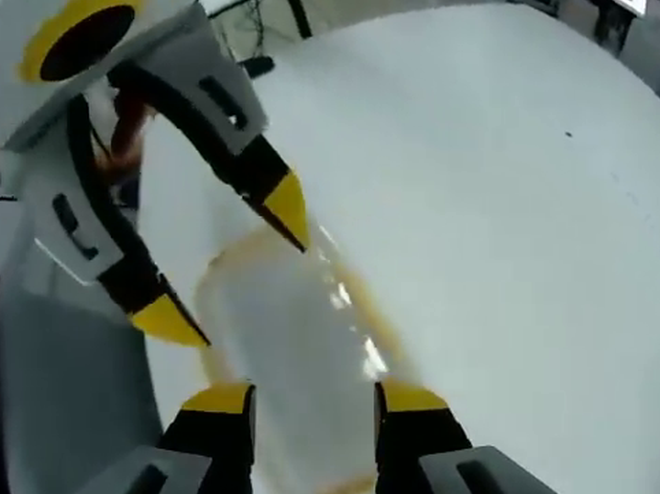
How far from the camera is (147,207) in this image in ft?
1.186

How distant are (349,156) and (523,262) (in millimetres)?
216

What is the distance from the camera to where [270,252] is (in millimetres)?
282

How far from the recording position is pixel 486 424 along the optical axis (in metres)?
0.172

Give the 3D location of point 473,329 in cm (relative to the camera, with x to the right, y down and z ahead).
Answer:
(11.8, 6.7, 21.1)

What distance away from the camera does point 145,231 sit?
339 millimetres

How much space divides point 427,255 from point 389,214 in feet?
0.182

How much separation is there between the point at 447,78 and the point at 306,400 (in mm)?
455

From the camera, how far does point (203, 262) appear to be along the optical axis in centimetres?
29.4

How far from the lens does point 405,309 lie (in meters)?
0.231

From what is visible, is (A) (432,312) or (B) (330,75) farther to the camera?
(B) (330,75)

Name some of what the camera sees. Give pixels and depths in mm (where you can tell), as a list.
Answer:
- container (296, 361): 229 mm
- chair (62, 375)

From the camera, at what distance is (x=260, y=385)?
224 mm

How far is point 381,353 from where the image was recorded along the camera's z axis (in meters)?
0.219

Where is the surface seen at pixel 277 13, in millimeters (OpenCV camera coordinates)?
(-168, -811, 747)

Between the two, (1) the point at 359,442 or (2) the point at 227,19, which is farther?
(2) the point at 227,19

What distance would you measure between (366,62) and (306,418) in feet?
1.664

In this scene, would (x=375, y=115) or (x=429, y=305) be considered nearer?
(x=429, y=305)
